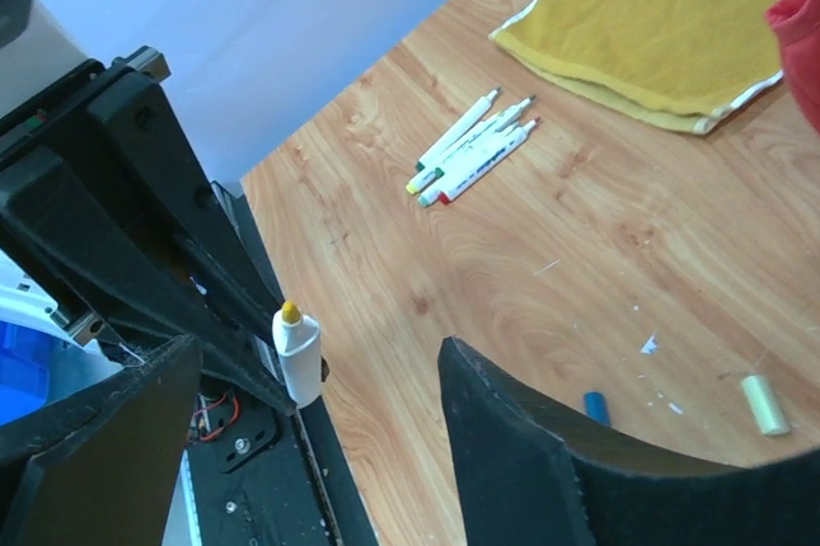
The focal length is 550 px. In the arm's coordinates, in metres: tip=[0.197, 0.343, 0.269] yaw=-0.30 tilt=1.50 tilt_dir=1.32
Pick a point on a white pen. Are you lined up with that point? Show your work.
White pen: at (505, 118)
Where the gripper would land if it went straight down: (562, 525)
Error right in the picture ~ 0.031 m (as if seen from straight overhead; perspective puts the point's pixel left of the landing spot)
Error up in the picture ~ 0.336 m
Picture right, in the arm's axes = (cos(yaw), sin(yaw)) = (cos(-0.30), sin(-0.30)) = (0.955, -0.296)
Picture up, in the arm's axes = (-sin(yaw), cos(yaw)) = (0.296, 0.955)
Move = error right * picture right + error up * picture up = 0.031 * (0.955, -0.296) + 0.336 * (0.296, 0.955) = (0.129, 0.312) m
Target = tip + move = (0.197, 0.343) + (0.129, 0.312) = (0.326, 0.655) m
Distance to move = sqrt(0.129**2 + 0.312**2) = 0.338 m
Lined up (within 0.02 m)? 0.338 >= 0.02, so no
